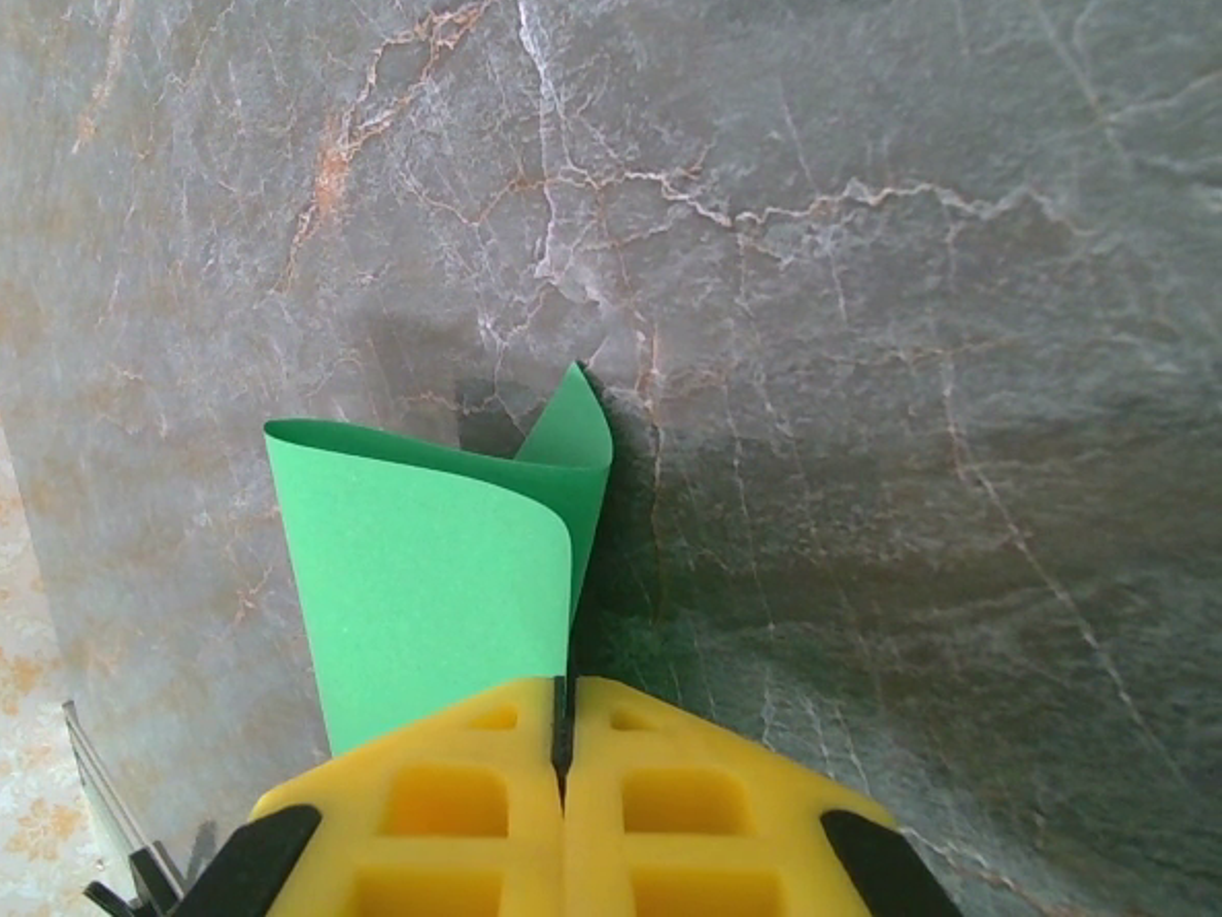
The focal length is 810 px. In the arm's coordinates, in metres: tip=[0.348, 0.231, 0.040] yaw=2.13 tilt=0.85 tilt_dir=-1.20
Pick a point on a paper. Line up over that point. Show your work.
Paper: at (429, 569)
Where the gripper would land: (701, 643)
Gap right in the image ≈ -0.037 m
Gap up in the image ≈ 0.003 m
Image right, in the arm's axes = (cos(yaw), sin(yaw)) = (cos(2.13), sin(2.13)) = (-0.531, 0.848)
Image up, in the arm's axes = (-sin(yaw), cos(yaw)) = (-0.848, -0.531)
Move = gap right × image right + gap up × image up = -0.037 × (-0.531, 0.848) + 0.003 × (-0.848, -0.531) = (0.017, -0.033) m
New position = tip + move = (0.348, 0.231) + (0.017, -0.033) = (0.365, 0.198) m
Distance to move = √(0.017² + (-0.033)²) = 0.037 m
Lined up before moving (within 0.02 m)? 0.037 ≥ 0.02, so no
